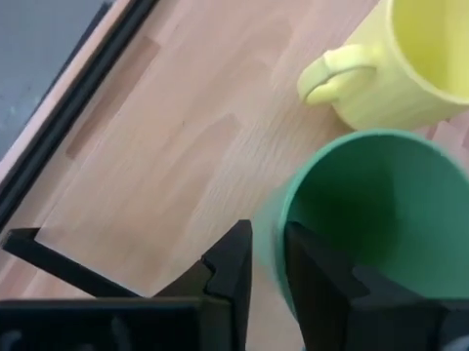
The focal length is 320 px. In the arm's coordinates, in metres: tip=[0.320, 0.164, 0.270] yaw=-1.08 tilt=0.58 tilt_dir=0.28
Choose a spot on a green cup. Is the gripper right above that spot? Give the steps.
Green cup: pixel (384, 219)
Spot straight below the gripper: (219, 244)
Offset right in the image ~ 0.068 m
Offset up in the image ~ 0.009 m
Image right, in the arm's axes = (cos(yaw), sin(yaw)) = (cos(-1.08), sin(-1.08)) = (0.471, -0.882)
Image up, in the arm's axes = (-sin(yaw), cos(yaw)) = (0.882, 0.471)
Move = offset right * image right + offset up * image up = 0.068 * (0.471, -0.882) + 0.009 * (0.882, 0.471) = (0.040, -0.056) m
Goal = tip + move = (0.320, 0.164) + (0.040, -0.056) = (0.360, 0.108) m
Length of the move = sqrt(0.040**2 + (-0.056)**2) = 0.069 m
Lined up (within 0.02 m)? 0.069 >= 0.02, so no
